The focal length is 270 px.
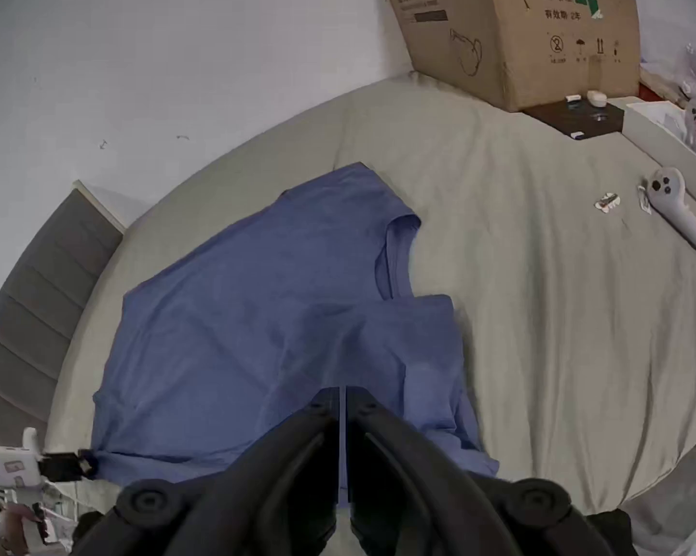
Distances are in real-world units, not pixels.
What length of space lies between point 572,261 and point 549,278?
39mm

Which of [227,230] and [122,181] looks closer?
[227,230]

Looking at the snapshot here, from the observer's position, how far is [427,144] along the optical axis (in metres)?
0.449

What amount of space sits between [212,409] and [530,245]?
0.410 meters

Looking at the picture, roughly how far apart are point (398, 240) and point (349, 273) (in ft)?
0.239

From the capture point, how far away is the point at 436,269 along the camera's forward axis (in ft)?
0.948

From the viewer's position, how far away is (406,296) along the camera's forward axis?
0.280 metres

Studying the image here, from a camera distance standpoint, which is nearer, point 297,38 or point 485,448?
point 485,448

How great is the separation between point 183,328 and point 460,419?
1.312 feet

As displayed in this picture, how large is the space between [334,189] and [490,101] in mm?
434

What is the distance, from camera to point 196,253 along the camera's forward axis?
0.492 m

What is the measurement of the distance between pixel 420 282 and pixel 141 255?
858 millimetres

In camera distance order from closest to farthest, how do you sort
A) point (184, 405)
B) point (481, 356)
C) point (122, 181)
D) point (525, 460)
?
point (525, 460), point (481, 356), point (184, 405), point (122, 181)

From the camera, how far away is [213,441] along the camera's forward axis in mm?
246

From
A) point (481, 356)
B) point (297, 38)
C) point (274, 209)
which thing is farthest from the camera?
point (297, 38)

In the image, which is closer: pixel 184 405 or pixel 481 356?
pixel 481 356

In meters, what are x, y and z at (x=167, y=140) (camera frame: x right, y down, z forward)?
(-0.722, -0.556, 0.853)

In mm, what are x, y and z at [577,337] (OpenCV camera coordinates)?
(210, 54, 190)

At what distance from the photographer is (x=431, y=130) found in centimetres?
47.8

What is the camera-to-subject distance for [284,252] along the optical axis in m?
0.393

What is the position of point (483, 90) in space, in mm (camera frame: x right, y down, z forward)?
(316, -432, 485)

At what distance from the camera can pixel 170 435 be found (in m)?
0.259

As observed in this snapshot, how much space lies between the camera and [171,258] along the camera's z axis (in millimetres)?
572
